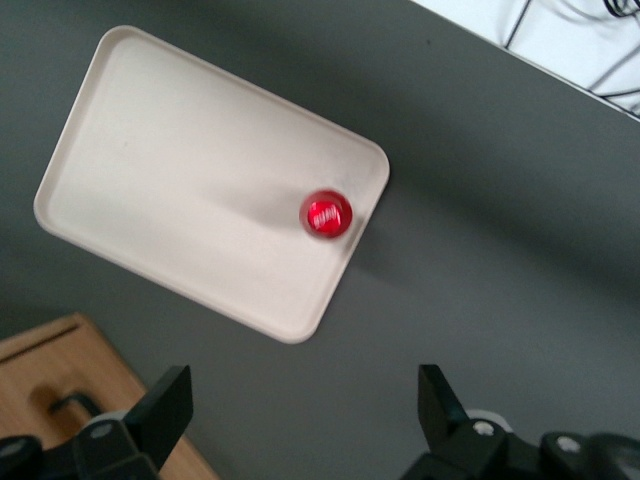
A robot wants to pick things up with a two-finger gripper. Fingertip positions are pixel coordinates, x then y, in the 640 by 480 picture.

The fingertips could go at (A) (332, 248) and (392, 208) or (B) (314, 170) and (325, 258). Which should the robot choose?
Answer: B

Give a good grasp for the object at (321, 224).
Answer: [[296, 236], [354, 192]]

